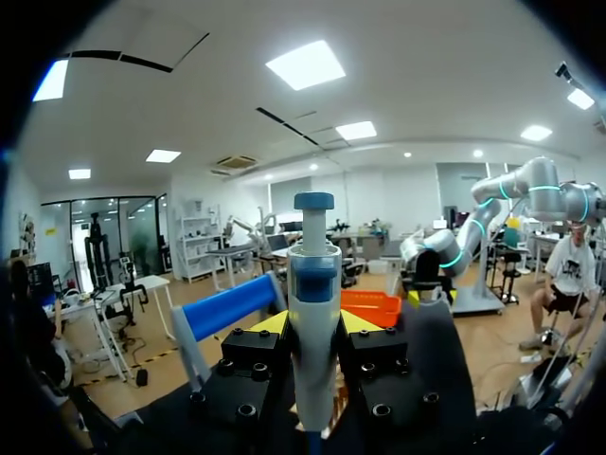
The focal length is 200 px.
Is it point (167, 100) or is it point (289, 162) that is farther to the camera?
point (289, 162)

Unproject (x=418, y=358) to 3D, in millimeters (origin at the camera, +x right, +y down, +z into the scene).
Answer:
(301, 344, 435)

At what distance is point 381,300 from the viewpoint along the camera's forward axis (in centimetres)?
77.1

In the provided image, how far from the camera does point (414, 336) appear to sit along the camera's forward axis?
0.547m

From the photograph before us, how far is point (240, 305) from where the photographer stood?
0.399 meters

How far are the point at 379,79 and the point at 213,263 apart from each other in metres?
3.751

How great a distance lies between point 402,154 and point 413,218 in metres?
1.738

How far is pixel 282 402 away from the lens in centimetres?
34.5

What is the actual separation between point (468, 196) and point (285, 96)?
5.085 meters

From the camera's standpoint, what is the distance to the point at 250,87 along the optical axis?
1.644m

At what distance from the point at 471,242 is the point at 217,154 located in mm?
4122

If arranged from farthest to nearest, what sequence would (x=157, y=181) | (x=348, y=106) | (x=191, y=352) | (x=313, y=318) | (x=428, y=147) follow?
(x=157, y=181), (x=428, y=147), (x=348, y=106), (x=191, y=352), (x=313, y=318)

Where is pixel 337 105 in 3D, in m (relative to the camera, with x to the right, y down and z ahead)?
(0.327, -1.724, 2.222)

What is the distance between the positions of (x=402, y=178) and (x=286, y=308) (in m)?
5.260

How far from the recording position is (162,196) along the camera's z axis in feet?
14.322

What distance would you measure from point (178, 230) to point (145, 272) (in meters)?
1.905

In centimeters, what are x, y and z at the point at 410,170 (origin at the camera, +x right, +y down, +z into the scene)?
(260.5, -178.4, 470.7)

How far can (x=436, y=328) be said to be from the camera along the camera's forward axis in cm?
56.1

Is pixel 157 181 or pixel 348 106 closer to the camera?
pixel 348 106

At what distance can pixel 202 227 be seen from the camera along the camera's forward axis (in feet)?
14.766

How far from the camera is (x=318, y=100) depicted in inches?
81.44

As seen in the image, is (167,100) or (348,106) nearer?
(167,100)

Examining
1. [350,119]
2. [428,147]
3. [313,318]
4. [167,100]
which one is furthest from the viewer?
[428,147]
